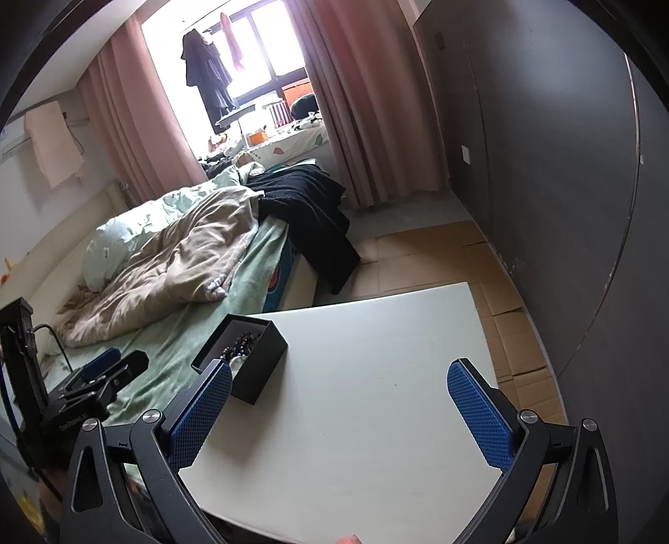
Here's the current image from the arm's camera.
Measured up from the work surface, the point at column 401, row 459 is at 0.0 cm.
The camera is 28.4 cm above the work surface.
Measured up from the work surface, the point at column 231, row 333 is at 3.3 cm.
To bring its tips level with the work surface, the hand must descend 17.8 cm.
